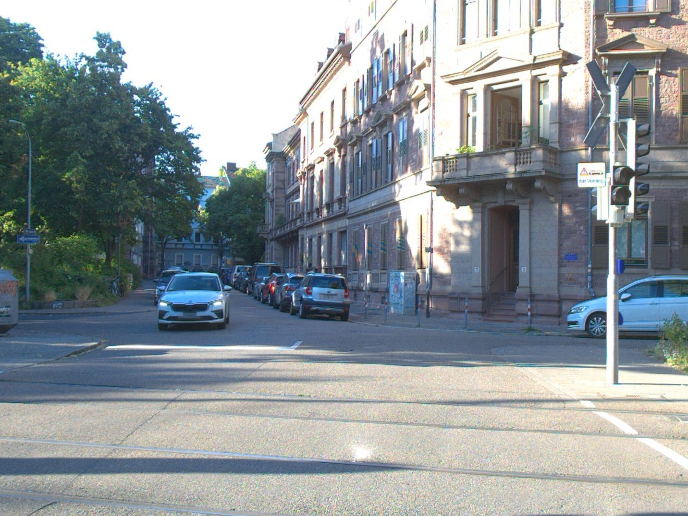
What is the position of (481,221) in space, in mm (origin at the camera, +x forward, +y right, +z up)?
(27231, 4870, 1238)

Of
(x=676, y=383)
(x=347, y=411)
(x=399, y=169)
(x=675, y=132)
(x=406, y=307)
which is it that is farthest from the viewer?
(x=399, y=169)

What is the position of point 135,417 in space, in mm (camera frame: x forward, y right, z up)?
(8148, -2150, -1565)

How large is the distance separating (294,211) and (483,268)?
4405 cm

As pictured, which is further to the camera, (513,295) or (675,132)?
(513,295)

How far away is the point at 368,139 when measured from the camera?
38.8 m

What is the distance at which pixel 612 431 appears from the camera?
7.55 m

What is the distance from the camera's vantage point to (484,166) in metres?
26.2

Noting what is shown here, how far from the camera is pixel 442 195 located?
90.2ft

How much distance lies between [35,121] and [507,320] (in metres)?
29.6

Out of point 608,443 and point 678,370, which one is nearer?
point 608,443

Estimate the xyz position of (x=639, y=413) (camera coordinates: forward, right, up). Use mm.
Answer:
(8516, 3308, -1663)

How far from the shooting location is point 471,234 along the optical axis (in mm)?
27554

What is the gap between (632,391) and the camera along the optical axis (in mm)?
10064

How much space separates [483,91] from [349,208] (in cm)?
1642

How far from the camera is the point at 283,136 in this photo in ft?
263

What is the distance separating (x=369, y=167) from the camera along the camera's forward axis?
39.2m

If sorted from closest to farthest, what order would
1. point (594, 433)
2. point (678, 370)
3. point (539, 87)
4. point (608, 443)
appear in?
point (608, 443) < point (594, 433) < point (678, 370) < point (539, 87)

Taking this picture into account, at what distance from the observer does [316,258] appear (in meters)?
52.1

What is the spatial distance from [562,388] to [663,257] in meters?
15.3

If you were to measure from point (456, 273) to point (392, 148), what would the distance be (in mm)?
8740

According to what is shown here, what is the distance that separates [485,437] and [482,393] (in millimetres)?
2723
